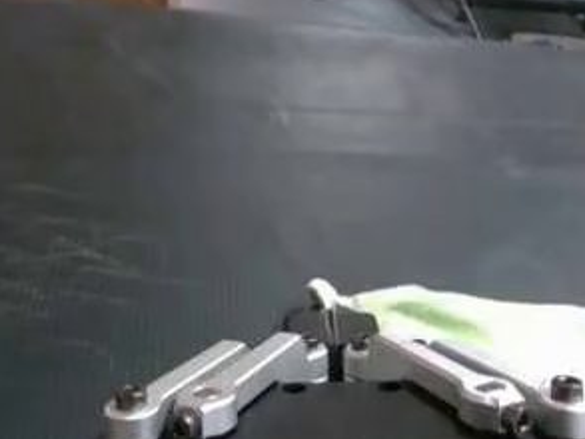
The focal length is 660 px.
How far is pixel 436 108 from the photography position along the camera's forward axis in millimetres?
328

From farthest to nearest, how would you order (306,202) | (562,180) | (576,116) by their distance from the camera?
(576,116), (562,180), (306,202)

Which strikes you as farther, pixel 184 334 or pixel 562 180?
pixel 562 180

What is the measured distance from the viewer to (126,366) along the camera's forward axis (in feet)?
0.676

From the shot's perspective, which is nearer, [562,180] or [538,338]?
[538,338]

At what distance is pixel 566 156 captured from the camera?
313 mm

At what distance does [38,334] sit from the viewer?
0.209 m

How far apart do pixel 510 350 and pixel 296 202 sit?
98 mm

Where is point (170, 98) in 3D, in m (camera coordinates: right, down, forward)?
(-0.057, -0.057, 0.305)

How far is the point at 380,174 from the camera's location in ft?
0.940

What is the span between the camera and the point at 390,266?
249 millimetres

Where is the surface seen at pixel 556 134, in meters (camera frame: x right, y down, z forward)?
(0.133, -0.043, 0.326)

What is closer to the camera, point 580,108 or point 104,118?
point 104,118

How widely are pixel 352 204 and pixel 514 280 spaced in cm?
7.0

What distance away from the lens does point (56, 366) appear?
202 millimetres

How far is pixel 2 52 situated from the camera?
0.315 metres

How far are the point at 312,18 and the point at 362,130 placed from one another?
74.76 inches

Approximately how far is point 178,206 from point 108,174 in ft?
0.109

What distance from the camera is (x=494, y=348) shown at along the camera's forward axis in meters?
0.227

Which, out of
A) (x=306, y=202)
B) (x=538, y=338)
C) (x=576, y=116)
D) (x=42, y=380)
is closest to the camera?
(x=42, y=380)

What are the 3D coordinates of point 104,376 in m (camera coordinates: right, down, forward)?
(-0.056, 0.047, 0.202)

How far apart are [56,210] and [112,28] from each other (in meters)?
0.137

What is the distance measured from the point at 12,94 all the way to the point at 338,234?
0.160m
